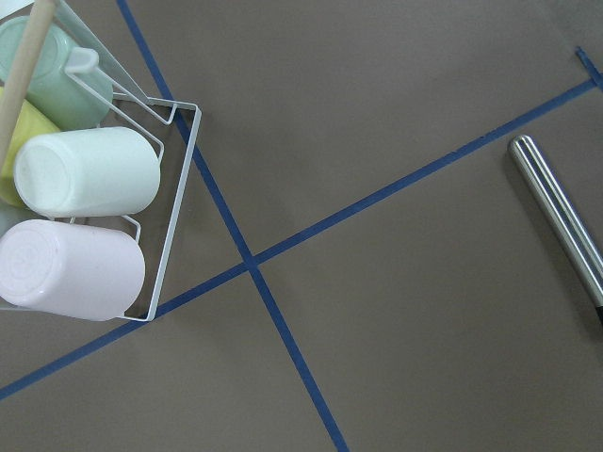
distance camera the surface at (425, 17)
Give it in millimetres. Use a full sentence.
In this image, the depth of the surface at (425, 17) is roughly 472 millimeters.
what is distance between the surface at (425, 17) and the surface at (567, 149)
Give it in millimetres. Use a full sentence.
As the crow flies, the surface at (425, 17) to the surface at (567, 149) is 202 millimeters.
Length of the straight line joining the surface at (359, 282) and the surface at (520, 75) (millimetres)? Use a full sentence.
The real-world distance between the surface at (359, 282) and the surface at (520, 75) is approximately 272 millimeters.
